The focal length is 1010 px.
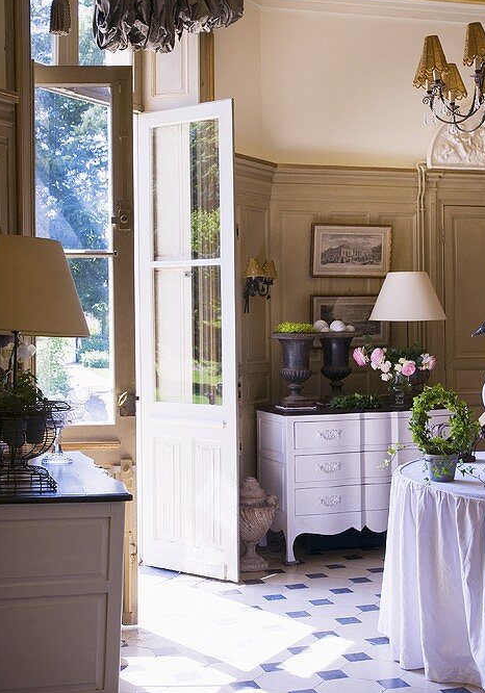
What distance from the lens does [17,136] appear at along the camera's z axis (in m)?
4.43

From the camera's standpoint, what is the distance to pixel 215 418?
5747 mm

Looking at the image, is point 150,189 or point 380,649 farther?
point 150,189

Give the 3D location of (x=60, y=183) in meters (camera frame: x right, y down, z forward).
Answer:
(-0.90, -0.81, 5.00)

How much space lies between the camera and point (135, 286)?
6105 millimetres

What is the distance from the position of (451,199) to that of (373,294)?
37.7 inches

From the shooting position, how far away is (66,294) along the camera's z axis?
338 cm

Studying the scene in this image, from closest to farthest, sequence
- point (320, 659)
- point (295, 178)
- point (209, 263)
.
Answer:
1. point (320, 659)
2. point (209, 263)
3. point (295, 178)

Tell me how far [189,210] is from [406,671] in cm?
276

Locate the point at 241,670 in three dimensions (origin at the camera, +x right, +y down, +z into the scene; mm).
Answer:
(2, 1393, 4509)

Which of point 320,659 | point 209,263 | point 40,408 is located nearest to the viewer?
point 40,408

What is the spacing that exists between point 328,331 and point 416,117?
1769 mm

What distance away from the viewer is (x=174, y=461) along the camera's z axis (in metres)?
5.98

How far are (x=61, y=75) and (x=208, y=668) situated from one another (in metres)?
2.87

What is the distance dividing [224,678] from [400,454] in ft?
7.36

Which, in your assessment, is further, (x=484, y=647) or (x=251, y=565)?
(x=251, y=565)

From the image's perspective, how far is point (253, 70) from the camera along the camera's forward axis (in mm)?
6527

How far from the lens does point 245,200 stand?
6.33 metres

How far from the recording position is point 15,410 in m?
3.45

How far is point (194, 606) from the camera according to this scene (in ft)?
17.9

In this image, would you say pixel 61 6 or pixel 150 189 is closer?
pixel 61 6

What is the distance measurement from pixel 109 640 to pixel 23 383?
3.03ft

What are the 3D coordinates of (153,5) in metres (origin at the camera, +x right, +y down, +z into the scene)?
(-0.47, -1.78, 5.20)
